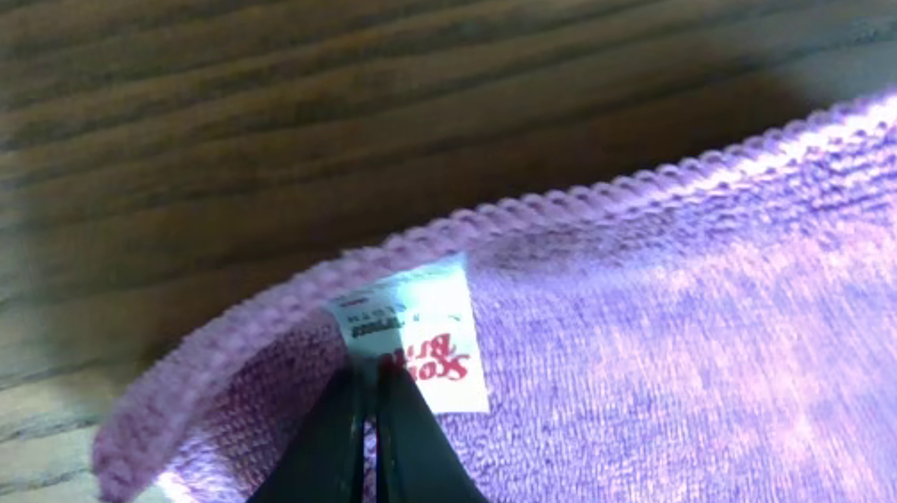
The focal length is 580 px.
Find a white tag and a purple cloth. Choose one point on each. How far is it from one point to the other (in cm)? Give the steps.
White tag: pixel (403, 318), depth ~ 8.9 cm
Purple cloth: pixel (705, 289), depth ~ 9.4 cm
Gap in the image plane ~ 5.0 cm
Depth gap = 9.4 - 8.9 = 0.5 cm
Straight-line distance = sqrt(gap in the image plane**2 + depth gap**2) = sqrt(5.0**2 + 0.5**2) = 5.0 cm
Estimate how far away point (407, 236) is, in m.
0.083
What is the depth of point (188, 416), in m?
0.086
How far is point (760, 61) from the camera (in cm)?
8.9
